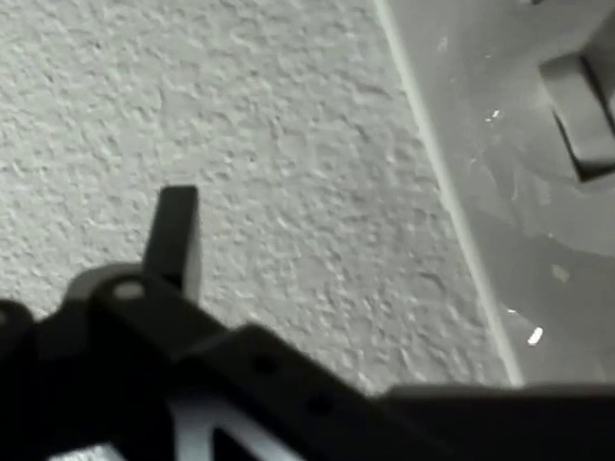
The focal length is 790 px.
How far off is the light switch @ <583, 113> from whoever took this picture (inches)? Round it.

It's roughly 6in from the lens.

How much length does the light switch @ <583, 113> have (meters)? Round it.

It comes to about 0.03m.

